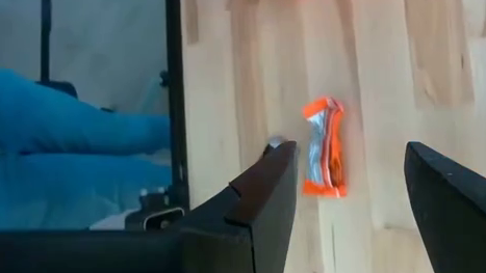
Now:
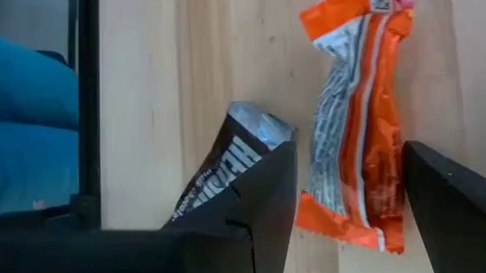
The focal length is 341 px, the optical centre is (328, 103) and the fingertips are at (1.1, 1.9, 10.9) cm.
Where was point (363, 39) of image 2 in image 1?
[326, 118]
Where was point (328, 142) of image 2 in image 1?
[315, 156]
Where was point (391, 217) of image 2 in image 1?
[340, 183]
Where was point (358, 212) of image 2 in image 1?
[328, 182]
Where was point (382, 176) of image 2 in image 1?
[335, 167]
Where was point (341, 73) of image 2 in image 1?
[318, 130]
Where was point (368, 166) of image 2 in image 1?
[331, 165]
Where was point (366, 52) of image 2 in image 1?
[327, 123]
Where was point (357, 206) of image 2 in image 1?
[327, 179]
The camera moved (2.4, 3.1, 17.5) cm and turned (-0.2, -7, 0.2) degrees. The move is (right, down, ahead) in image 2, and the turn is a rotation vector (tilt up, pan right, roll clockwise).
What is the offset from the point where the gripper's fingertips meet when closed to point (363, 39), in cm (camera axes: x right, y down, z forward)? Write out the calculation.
Same point in image 1: (326, 118)
Lens distortion: small
Without the rotation = (326, 118) rotated by (0.2, 7, -0.2) degrees = (368, 117)
Parallax in y = 117 - 39 = 78 px
Pixels from centre = 117 - 103 = 14 px
Depth = (focal length · move down - pixels from centre · move ahead) / parallax = (341 · 3.1 - 14 · 17.5) / 78 = (1057.1 - 245) / 78 = 812.1 / 78 = 10.4 cm
Right of the camera = (x - centre x) · depth / focal length = (363 - 328) · 10.4 / 341 = 1.1 cm
Down from the camera = (y - centre y) · depth / focal length = (39 - 103) · 10.4 / 341 = -2.0 cm
Offset = (right, down, depth) - fingertips = (1.1, -2.0, 10.4) - (1.1, 1.9, 10.9) = (0.0, -3.9, -0.5) cm
Between the fingers? no
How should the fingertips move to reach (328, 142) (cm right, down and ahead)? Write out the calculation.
Same point in image 1: (315, 156)
Lens distortion: small
Without the rotation = (315, 156) rotated by (0.2, 7, -0.2) degrees = (357, 155)
Parallax in x = 357 - 328 = 29 px
Pixels from centre = 357 - 328 = 29 px
Depth = (focal length · move right - pixels from centre · move ahead) / parallax = (341 · 2.4 - 29 · 17.5) / 29 = (818.4 - 507.5) / 29 = 310.9 / 29 = 10.7 cm
Right of the camera = (x - centre x) · depth / focal length = (328 - 328) · 10.7 / 341 = 0.0 cm
Down from the camera = (y - centre y) · depth / focal length = (142 - 103) · 10.7 / 341 = 1.2 cm
Offset = (right, down, depth) - fingertips = (0.0, 1.2, 10.7) - (1.1, 1.9, 10.9) = (-1.1, -0.7, -0.2) cm
Between the fingers? yes
